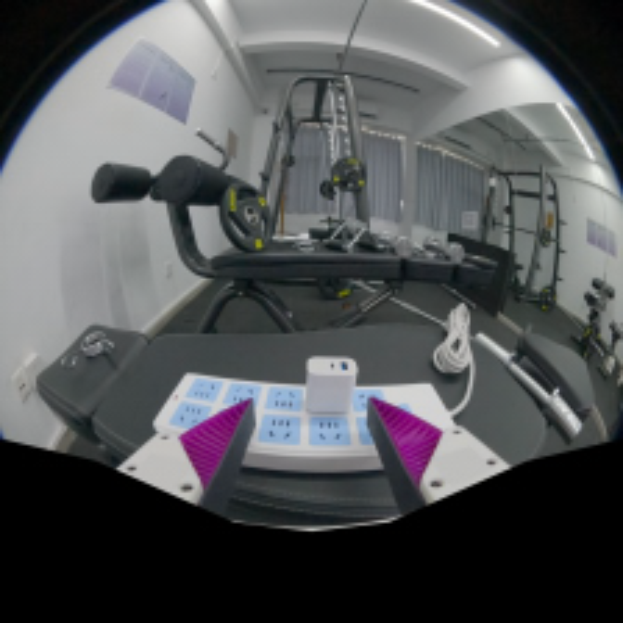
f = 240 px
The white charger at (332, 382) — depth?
20.7 centimetres
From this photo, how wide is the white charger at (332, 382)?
4.2 centimetres
